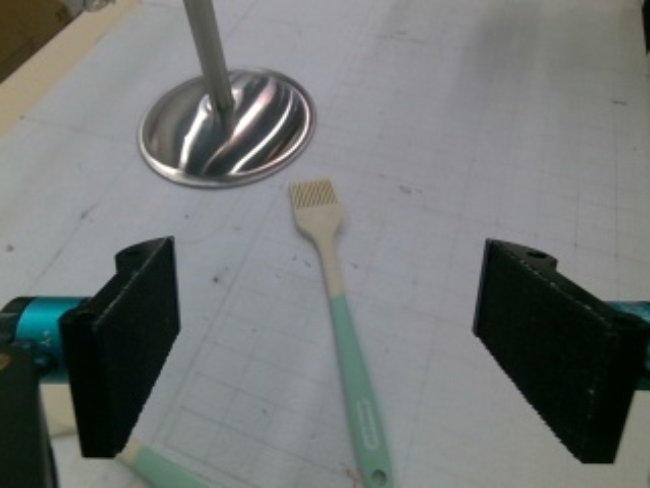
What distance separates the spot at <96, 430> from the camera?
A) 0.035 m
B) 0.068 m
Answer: B)
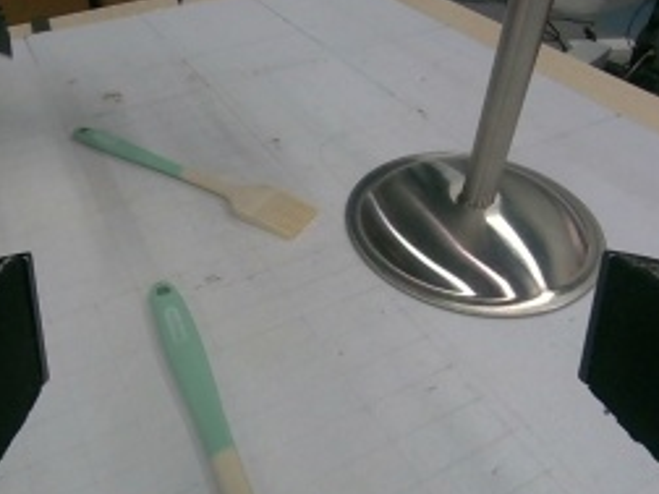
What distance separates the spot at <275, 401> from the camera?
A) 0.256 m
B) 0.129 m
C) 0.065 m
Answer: A)
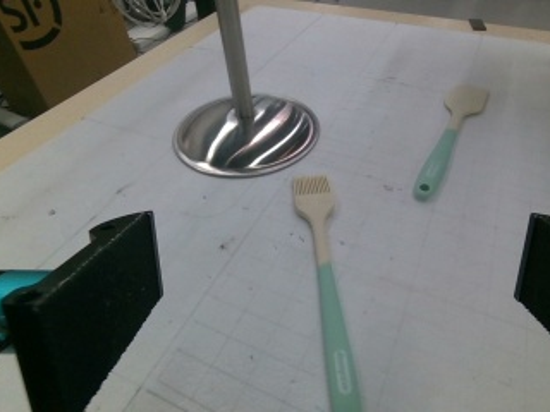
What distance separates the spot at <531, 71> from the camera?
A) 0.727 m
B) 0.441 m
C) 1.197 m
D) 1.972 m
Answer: B)
